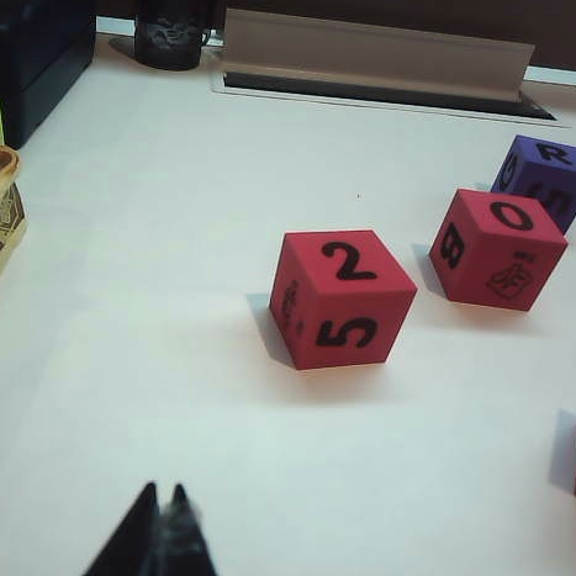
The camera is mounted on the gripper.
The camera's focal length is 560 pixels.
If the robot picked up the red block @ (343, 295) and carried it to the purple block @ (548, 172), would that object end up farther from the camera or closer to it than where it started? Farther
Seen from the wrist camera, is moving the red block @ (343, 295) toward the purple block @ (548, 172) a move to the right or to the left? Right
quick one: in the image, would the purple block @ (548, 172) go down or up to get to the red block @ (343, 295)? Down
